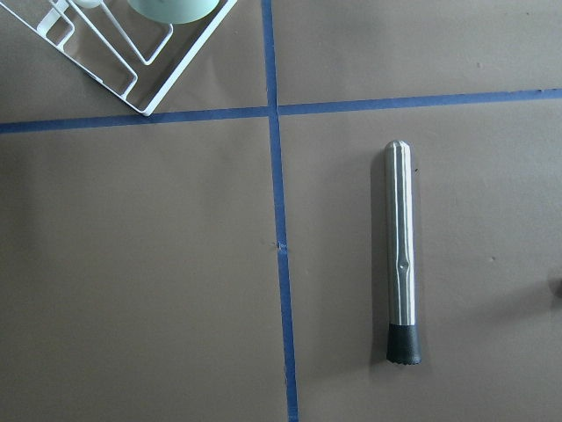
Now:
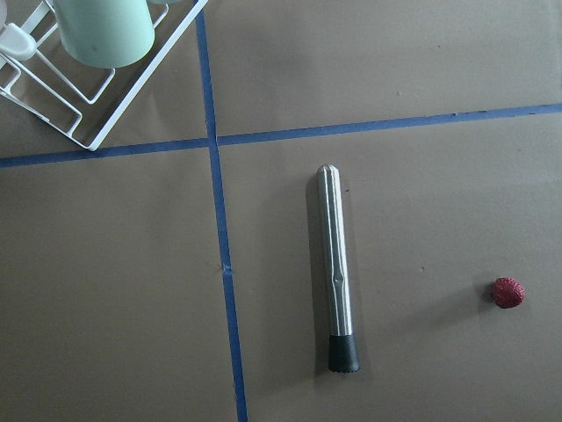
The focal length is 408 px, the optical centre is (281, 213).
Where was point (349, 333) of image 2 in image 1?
[411, 323]
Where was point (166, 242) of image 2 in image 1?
[220, 216]
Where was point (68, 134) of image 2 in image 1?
[123, 96]
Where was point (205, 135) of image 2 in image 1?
[266, 104]
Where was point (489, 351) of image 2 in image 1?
[560, 350]
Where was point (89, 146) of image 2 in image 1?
[143, 110]
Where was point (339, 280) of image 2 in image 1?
[404, 267]
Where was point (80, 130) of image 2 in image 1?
[135, 93]
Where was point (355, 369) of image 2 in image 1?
[416, 362]
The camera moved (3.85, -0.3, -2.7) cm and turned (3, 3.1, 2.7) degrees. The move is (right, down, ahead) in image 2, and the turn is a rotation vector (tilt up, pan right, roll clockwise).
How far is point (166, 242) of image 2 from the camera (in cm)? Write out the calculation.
Match in image 1: (220, 216)
Lens distortion: small
Without the rotation = (220, 216) rotated by (-3, -3.1, -2.7) degrees = (198, 241)
Shift in x = 198 − 166 = 32 px
Pixels from centre = 198 − 281 = -83 px
Depth = (focal length × move right − pixels from centre × move ahead) ÷ shift = (408 × 3.85 − (-83) × (-2.7)) ÷ 32 = (1570.8 − 224.1) ÷ 32 = 1346.7 ÷ 32 = 42.1 cm
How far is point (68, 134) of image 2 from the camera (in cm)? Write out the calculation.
Match in image 1: (123, 96)
Lens distortion: small
Without the rotation = (123, 96) rotated by (-3, -3.1, -2.7) degrees = (94, 125)
Shift in x = 94 − 68 = 26 px
Pixels from centre = 94 − 281 = -187 px
Depth = (focal length × move right − pixels from centre × move ahead) ÷ shift = (408 × 3.85 − (-187) × (-2.7)) ÷ 26 = (1570.8 − 504.9) ÷ 26 = 1065.9 ÷ 26 = 41.0 cm
